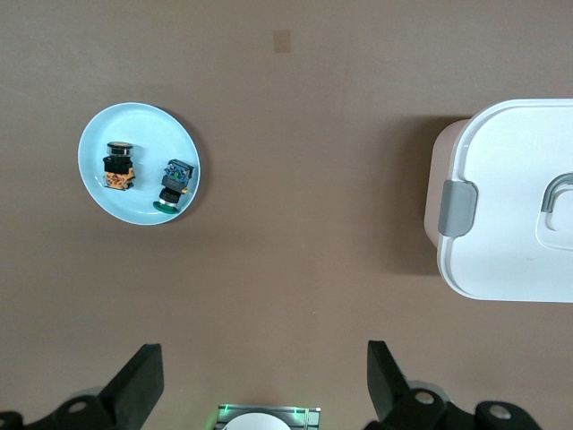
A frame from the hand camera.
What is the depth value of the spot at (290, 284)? 590 mm.
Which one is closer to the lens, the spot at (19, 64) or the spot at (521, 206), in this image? The spot at (521, 206).
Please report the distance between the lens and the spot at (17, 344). 637 mm.
